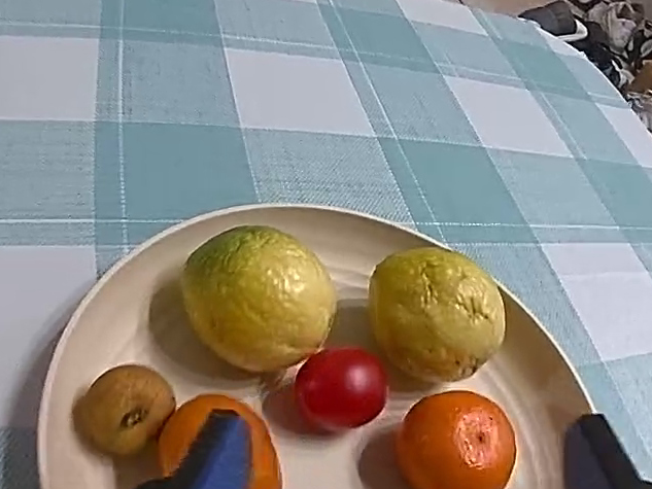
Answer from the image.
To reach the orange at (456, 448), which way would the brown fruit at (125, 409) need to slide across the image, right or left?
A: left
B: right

B

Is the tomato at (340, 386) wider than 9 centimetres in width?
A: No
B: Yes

A

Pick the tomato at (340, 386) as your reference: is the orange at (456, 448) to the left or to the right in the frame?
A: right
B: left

A

